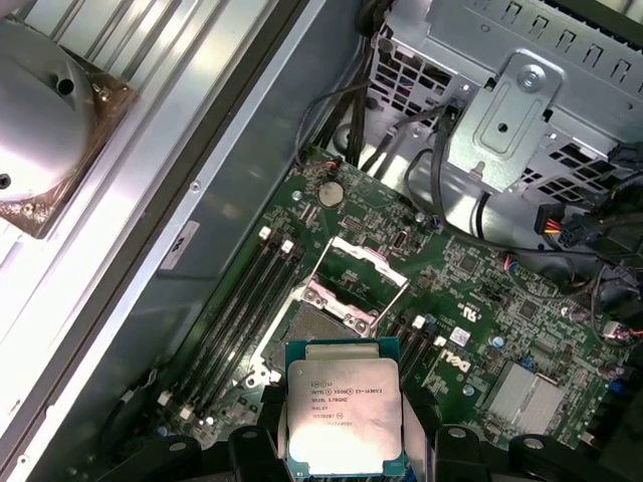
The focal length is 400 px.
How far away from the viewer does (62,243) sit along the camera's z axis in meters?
0.344

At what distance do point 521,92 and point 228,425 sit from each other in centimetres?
31.4

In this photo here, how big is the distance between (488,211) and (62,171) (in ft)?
1.189

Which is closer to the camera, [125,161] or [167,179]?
[167,179]

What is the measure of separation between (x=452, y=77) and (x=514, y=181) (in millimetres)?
78

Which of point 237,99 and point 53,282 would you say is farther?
point 53,282

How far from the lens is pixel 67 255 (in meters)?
0.344

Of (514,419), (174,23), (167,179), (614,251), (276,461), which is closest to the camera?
(276,461)

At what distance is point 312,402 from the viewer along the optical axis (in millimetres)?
146

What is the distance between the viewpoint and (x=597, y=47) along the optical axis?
0.803 feet

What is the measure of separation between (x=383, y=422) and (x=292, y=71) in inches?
6.68

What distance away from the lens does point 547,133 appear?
9.89 inches

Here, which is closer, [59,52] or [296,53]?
[296,53]

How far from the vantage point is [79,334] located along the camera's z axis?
0.169 m

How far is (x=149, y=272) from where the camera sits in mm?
173

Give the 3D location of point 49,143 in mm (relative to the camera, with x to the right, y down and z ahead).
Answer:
(-218, -82, 315)

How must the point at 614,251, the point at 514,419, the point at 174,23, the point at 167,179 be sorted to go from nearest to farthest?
1. the point at 167,179
2. the point at 614,251
3. the point at 514,419
4. the point at 174,23

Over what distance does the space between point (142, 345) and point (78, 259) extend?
5.58 inches

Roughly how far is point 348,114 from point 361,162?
4.3 cm

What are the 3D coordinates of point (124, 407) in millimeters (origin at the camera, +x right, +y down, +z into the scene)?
(-137, 112, 273)

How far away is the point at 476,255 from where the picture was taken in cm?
31.8

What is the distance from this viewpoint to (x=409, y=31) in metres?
0.252

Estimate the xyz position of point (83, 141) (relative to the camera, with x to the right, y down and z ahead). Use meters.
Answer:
(-0.205, -0.090, 0.339)
